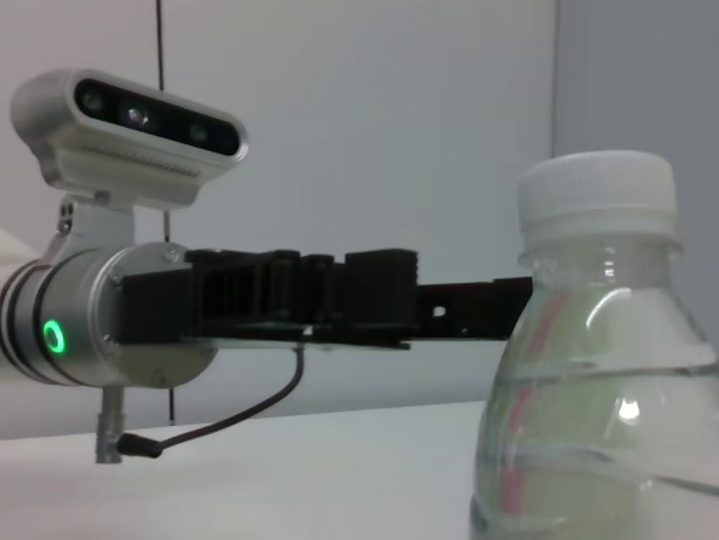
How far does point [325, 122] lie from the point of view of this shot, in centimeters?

The depth is 77.8 centimeters.

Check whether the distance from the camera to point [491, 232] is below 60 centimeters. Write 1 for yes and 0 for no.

0

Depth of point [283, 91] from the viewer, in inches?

That's 30.0 inches.

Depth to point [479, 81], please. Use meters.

Somewhere near 0.817 meters.

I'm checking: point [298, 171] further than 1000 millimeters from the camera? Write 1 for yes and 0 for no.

0

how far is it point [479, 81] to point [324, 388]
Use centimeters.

I'd say 33.7 centimeters.

